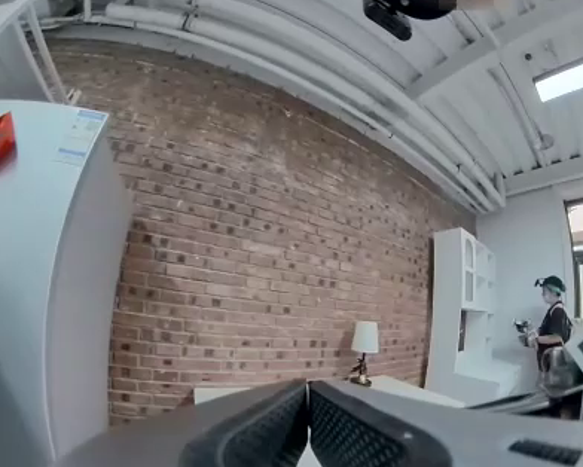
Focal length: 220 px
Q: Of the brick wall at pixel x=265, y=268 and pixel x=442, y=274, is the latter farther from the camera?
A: Yes.
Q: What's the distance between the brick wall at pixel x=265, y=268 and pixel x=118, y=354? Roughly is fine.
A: 79 cm.
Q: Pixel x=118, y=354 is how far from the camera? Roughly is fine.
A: 74 cm.
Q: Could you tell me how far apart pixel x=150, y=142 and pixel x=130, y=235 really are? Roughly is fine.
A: 48 cm.
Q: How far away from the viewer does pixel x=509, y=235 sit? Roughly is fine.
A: 209 cm.
